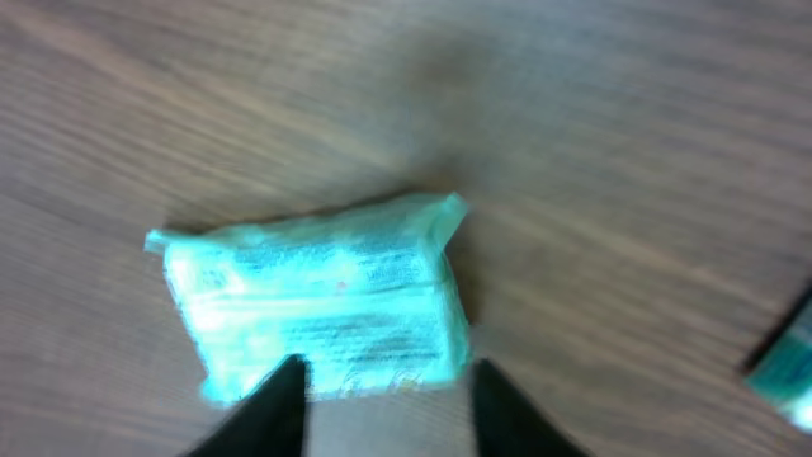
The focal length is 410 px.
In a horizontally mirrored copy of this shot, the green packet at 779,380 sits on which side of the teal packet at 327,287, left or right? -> left
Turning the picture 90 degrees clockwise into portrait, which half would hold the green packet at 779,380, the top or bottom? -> bottom
